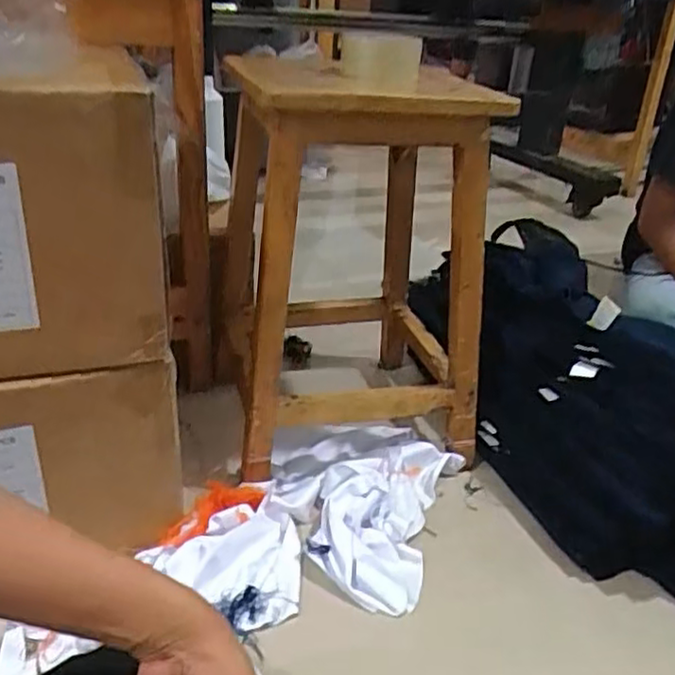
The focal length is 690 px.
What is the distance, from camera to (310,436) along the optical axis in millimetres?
1028

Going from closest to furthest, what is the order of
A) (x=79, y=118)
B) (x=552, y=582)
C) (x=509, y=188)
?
1. (x=79, y=118)
2. (x=552, y=582)
3. (x=509, y=188)

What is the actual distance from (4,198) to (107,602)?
33.0 centimetres

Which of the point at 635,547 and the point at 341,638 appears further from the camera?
the point at 635,547

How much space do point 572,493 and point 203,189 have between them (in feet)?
2.113

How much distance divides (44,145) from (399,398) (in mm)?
520

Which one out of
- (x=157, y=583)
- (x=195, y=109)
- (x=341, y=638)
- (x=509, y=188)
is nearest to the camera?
(x=157, y=583)

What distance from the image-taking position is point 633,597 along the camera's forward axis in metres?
0.785

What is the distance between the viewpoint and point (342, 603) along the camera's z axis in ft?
2.478

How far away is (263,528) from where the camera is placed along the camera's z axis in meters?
0.819

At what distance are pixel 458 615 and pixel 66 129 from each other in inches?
24.54

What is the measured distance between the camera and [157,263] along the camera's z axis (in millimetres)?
652

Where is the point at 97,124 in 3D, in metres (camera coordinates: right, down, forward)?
(-0.192, -0.171, 0.566)

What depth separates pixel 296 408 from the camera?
2.865 feet

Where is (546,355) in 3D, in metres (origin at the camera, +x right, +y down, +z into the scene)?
(0.275, 0.024, 0.902)

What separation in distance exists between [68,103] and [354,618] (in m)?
0.571

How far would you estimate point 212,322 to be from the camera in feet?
3.467

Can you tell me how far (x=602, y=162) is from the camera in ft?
8.329

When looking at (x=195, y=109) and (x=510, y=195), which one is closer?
(x=195, y=109)

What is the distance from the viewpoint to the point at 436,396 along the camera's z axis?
2.993 ft

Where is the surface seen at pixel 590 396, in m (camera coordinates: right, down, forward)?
(0.319, 0.075, 0.866)

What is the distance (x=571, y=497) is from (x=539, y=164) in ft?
5.252
